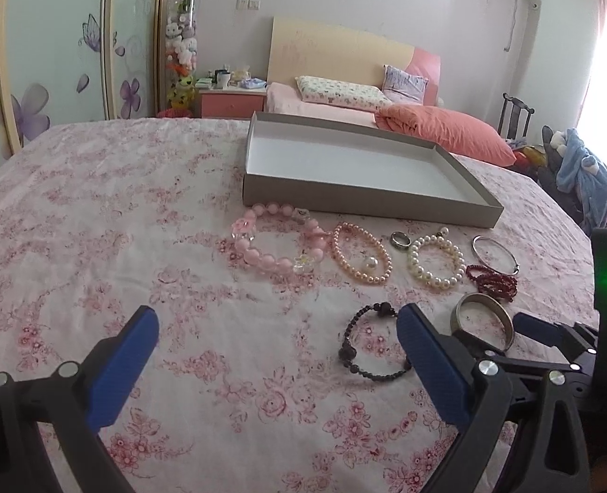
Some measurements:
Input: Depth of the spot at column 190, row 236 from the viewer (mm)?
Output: 227 millimeters
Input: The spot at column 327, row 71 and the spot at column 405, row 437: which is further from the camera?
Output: the spot at column 327, row 71
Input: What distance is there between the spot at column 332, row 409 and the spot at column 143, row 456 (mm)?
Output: 107 millimeters
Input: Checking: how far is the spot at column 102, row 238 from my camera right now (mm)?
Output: 204 millimeters
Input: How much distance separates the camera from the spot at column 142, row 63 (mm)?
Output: 1433 millimeters
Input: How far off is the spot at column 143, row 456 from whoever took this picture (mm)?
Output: 101 millimeters
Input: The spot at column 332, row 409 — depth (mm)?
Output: 146 millimeters
